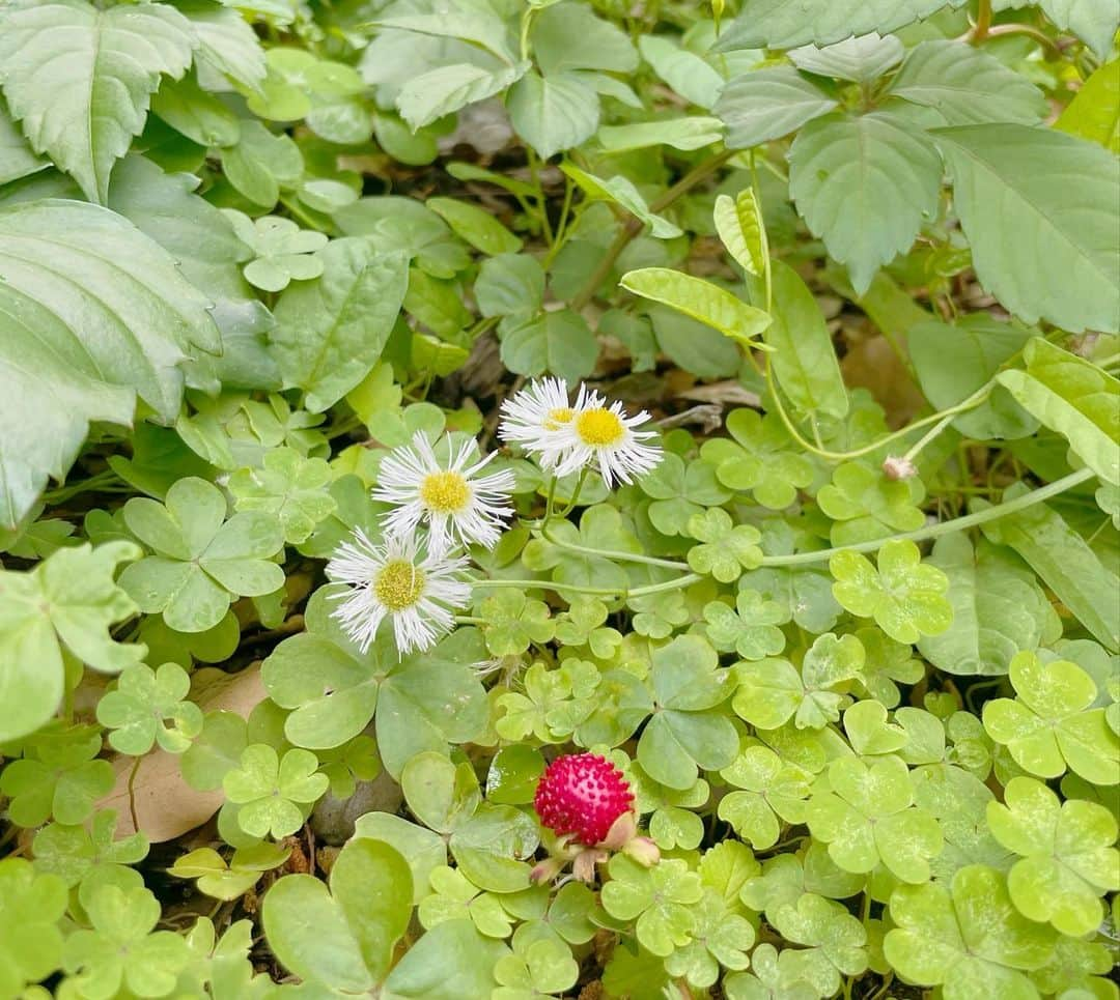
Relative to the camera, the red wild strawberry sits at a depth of 19.5cm.
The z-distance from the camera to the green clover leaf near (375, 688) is 21.5cm.
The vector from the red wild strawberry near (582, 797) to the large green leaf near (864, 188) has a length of 10.2cm.
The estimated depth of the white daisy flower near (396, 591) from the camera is 21.0cm.
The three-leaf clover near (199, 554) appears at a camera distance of 21.6cm.
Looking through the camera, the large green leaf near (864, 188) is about 23.0cm away.
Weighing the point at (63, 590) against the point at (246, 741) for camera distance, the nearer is the point at (63, 590).
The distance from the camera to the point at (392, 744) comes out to 21.0cm.
